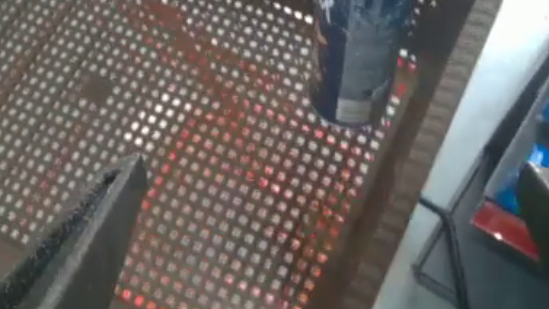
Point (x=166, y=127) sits 408 mm from the camera.
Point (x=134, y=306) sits 351 mm from the camera.
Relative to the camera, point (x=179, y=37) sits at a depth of 441 mm.
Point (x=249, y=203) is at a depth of 377 mm.
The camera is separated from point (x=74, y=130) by 415 mm.
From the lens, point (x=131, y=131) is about 409 mm away.
